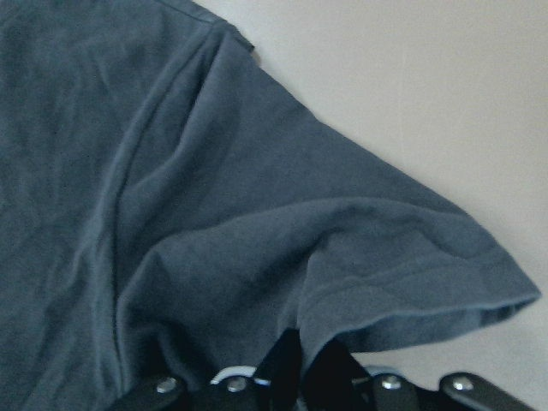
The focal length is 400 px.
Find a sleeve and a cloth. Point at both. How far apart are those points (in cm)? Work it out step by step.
Sleeve: pixel (269, 226), depth: about 17.7 cm
Cloth: pixel (187, 218), depth: about 19.2 cm
Difference across the image: about 4.0 cm
Depth difference = 19.2 - 17.7 = 1.5 cm
Total distance = sqrt(difference across the image^2 + depth difference^2) = sqrt(4.0^2 + 1.5^2) = 4.3 cm
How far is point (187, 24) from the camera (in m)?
0.23
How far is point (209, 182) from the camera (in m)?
0.20
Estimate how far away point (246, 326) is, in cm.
17.3
